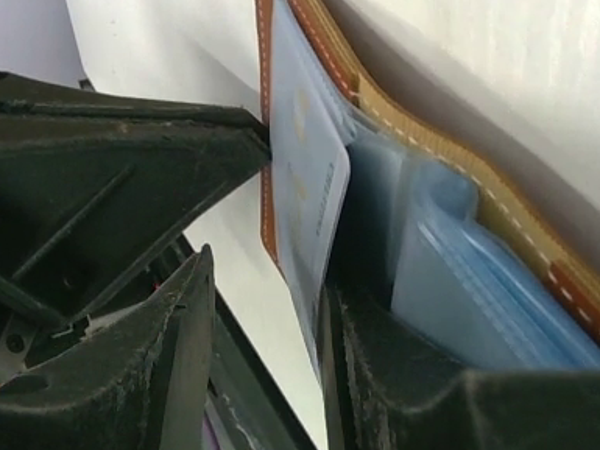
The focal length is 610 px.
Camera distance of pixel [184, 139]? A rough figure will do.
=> 0.16 m
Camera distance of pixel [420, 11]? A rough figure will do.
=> 0.10 m
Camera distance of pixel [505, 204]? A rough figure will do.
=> 0.09 m
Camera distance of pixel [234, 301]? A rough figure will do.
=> 0.29 m
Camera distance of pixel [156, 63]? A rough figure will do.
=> 0.29 m
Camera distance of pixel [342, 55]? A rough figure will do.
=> 0.11 m
